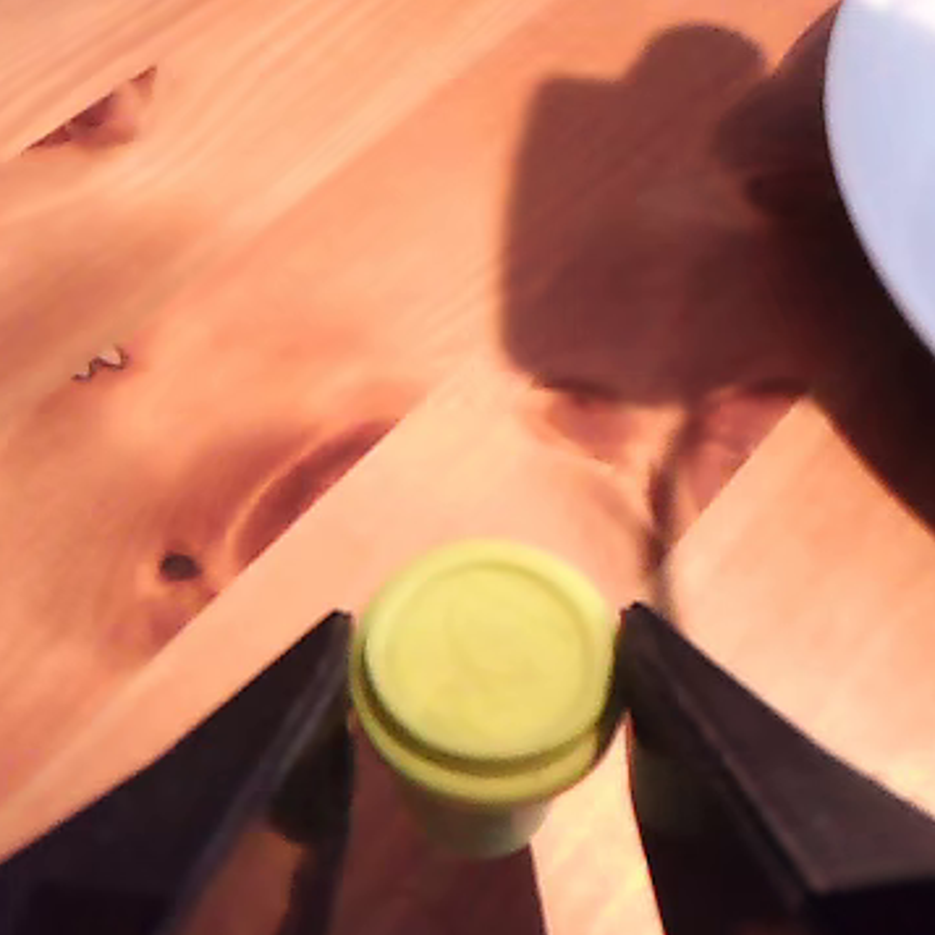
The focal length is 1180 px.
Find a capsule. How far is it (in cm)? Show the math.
Position in the image: (485, 666)
Opposite edges: (378, 590), (586, 774)
Span in pixels = √((586 - 378)² + (774 - 590)²) = 278 px
Real span ≈ 2.8 cm
Distance from the camera = focal length × real span / span in pixels = 1180 × 2.8 / 278 = 11.9 cm
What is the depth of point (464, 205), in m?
0.224
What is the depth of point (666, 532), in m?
0.188
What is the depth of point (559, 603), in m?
0.127
